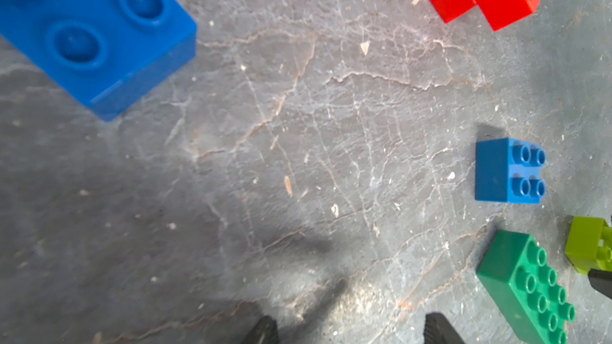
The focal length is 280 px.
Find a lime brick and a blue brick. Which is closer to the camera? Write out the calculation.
Lime brick: pixel (592, 245), depth ≈ 20.1 cm
Blue brick: pixel (509, 160), depth ≈ 14.5 cm
Comparison: 14.5 < 20.1
Closer to the camera: blue brick
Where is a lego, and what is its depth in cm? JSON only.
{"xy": [517, 278], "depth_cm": 14.8}
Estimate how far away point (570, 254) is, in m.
0.209
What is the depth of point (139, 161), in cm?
8.0
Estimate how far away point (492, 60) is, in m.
0.170
